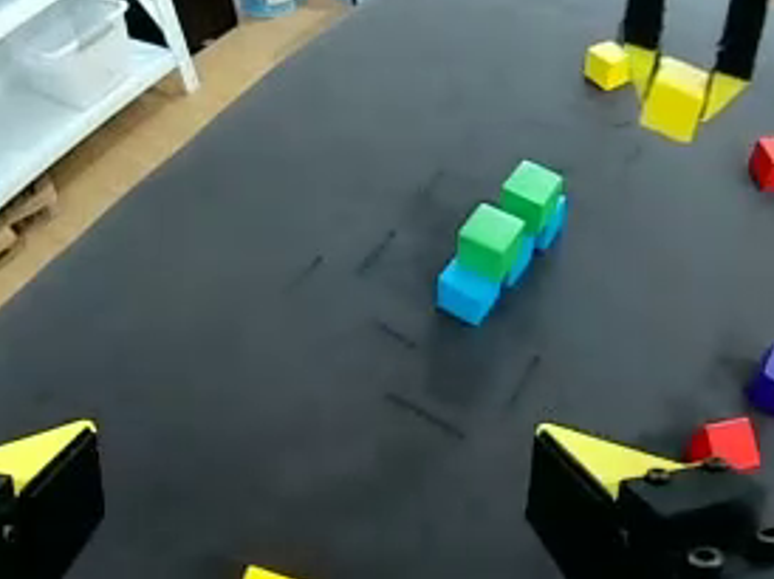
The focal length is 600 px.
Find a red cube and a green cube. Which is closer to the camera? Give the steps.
Red cube: pixel (772, 162), depth ~ 36.5 cm
Green cube: pixel (490, 238), depth ~ 33.0 cm
Depths: 33.0 < 36.5
Closer to the camera: green cube
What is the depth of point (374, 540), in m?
0.28
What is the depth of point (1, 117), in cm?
166.1
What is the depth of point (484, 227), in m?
0.34
